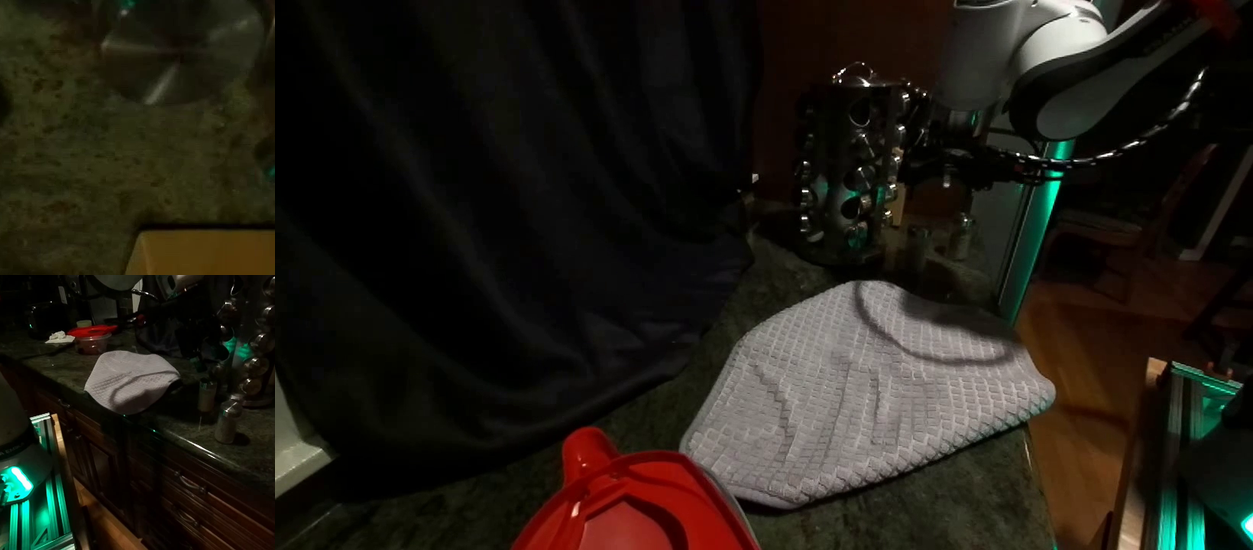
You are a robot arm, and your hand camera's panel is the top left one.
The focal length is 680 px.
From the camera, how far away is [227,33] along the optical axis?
0.201 meters

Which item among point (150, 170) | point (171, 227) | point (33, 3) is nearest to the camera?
point (33, 3)

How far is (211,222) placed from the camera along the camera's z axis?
1.413 feet

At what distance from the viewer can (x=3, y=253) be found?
1.407 feet

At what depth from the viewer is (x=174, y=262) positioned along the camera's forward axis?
0.410 m

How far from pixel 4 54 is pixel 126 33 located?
0.121 meters

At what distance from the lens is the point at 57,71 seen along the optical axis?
315mm

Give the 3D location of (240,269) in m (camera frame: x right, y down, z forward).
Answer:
(0.057, 0.077, 0.414)

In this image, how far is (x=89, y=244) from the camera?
43.2 centimetres

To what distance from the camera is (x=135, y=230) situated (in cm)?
42.8

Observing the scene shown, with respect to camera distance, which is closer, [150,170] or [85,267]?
[150,170]

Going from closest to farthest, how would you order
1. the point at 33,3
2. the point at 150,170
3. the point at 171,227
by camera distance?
the point at 33,3, the point at 150,170, the point at 171,227

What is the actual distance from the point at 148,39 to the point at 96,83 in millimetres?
130

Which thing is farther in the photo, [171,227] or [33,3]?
[171,227]

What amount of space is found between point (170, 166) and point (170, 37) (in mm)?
190

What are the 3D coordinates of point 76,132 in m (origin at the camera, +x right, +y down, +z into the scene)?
(-0.031, -0.003, 0.349)

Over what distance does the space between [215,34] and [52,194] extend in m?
0.209

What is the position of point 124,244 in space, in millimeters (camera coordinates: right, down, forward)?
(-9, 68, 437)

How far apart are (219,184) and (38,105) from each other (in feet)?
0.406

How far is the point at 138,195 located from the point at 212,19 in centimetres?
21.4

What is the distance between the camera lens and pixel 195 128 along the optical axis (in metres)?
0.362

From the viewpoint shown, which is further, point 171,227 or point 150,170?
point 171,227

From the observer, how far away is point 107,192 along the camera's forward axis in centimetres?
39.3
